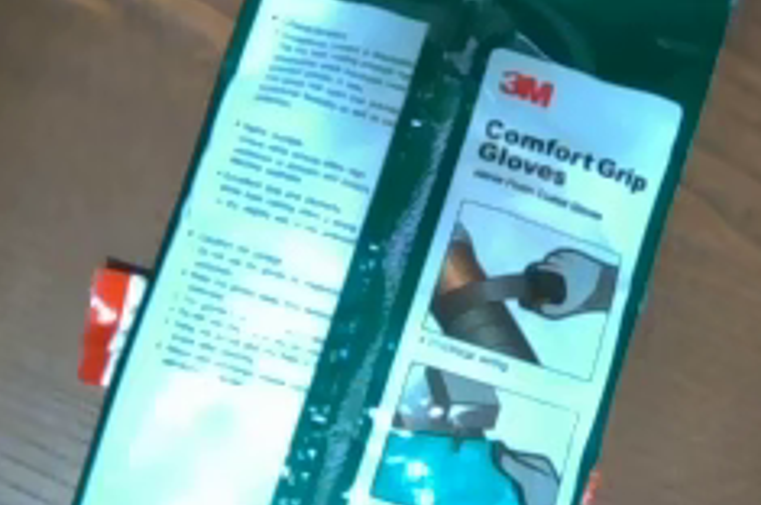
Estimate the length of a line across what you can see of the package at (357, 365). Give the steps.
Physical size ≈ 13.3 cm
Opposite edges: (146, 300), (598, 440)
Size in pixels = √((598 - 146)² + (440 - 300)²) = 473 px
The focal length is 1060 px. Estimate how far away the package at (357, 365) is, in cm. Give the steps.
Distance from the camera = focal length × physical size / size in pixels = 1060 × 13.3 / 473 = 29.8 cm
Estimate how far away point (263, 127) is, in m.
0.30
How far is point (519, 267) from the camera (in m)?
0.30
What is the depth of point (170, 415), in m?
0.29
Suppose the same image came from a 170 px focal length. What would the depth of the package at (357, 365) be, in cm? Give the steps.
Distance from the camera = focal length × physical size / size in pixels = 170 × 13.3 / 473 = 4.8 cm
